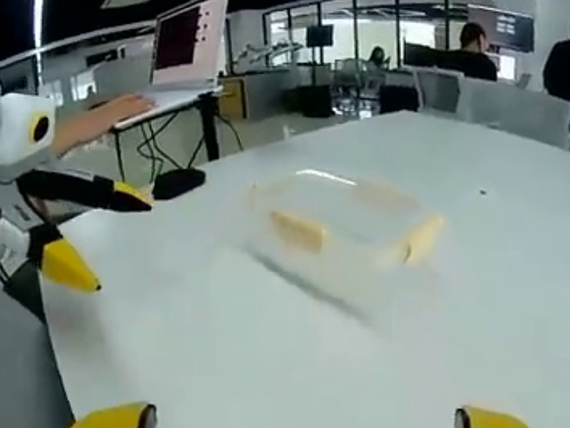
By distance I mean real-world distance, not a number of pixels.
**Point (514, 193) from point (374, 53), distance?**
Point (374, 53) lies at a distance from point (514, 193) of about 220.2 inches.

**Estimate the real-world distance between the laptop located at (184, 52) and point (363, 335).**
Measured in 3D, the distance from the laptop located at (184, 52) to point (363, 335) is 30.7 inches.

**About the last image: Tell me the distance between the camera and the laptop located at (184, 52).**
The laptop located at (184, 52) appears at a camera distance of 29.9 inches.

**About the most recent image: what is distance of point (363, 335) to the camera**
The depth of point (363, 335) is 10.0 inches.

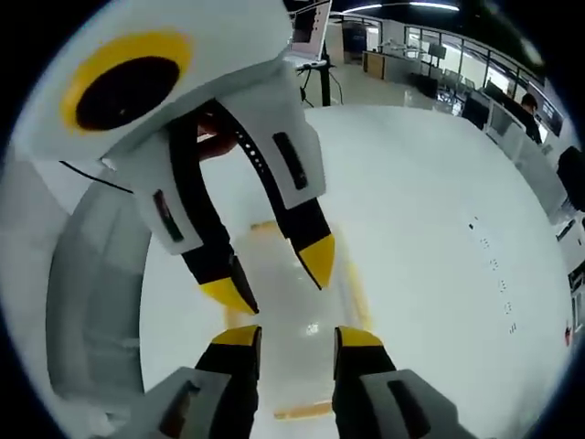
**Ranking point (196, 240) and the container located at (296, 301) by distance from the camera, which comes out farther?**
Of the two, point (196, 240) and the container located at (296, 301), the farther is the container located at (296, 301).

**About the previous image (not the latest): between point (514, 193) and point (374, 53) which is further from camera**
From the camera's viewpoint, the farther of point (514, 193) and point (374, 53) is point (374, 53).

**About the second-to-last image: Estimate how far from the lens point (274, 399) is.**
Along the camera's viewing axis, point (274, 399) is 8.2 inches out.

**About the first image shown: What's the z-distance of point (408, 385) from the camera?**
In camera coordinates, point (408, 385) has a depth of 8.1 inches.

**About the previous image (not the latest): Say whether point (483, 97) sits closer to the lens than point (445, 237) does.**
Nope

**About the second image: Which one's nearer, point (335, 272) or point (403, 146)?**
Comparing point (335, 272) and point (403, 146), the smaller distance from the camera belongs to point (335, 272).

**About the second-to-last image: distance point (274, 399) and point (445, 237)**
Straight-line distance, point (274, 399) to point (445, 237): 11.0 inches.

